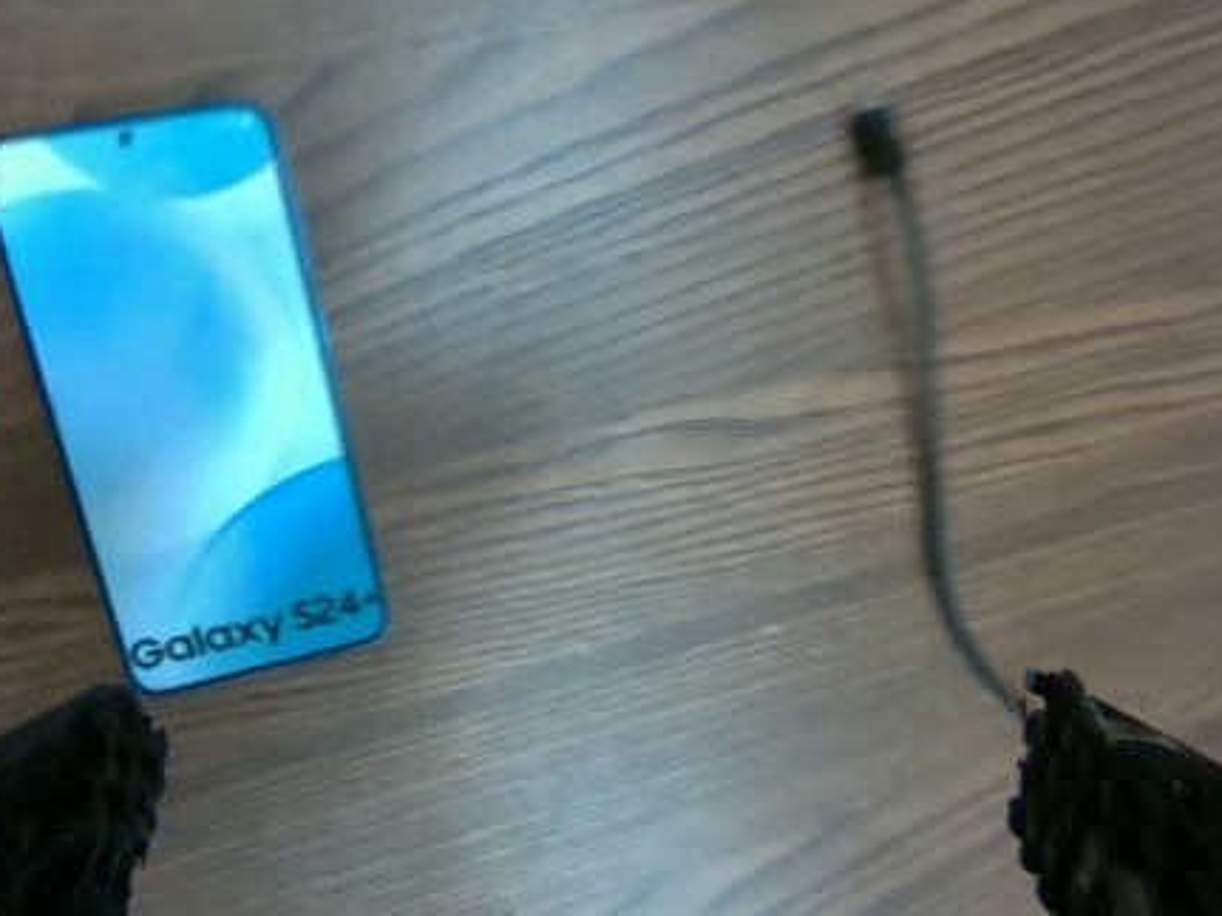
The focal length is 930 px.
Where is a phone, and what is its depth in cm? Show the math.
Position in the image: (151, 231)
Edges: (121, 120), (258, 668)
Apparent span = √((258 - 121)² + (668 - 120)²) = 565 px
True span ≈ 15.6 cm
Depth = focal length × true span / apparent span = 930 × 15.6 / 565 = 25.7 cm
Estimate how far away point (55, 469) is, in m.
0.256
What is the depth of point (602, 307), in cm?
28.6
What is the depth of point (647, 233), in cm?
28.6
